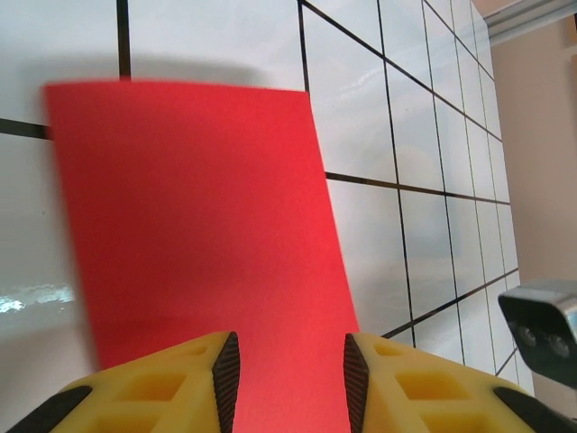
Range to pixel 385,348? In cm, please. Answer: Approximately 8.0cm.
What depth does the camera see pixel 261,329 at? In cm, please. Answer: About 13.8cm from the camera.
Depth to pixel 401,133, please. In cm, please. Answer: Maybe 28.1cm.
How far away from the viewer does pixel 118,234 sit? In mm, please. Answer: It's about 109mm away.
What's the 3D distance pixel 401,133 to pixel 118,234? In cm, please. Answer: The distance is about 23.4cm.
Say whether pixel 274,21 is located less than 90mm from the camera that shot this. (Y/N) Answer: N.
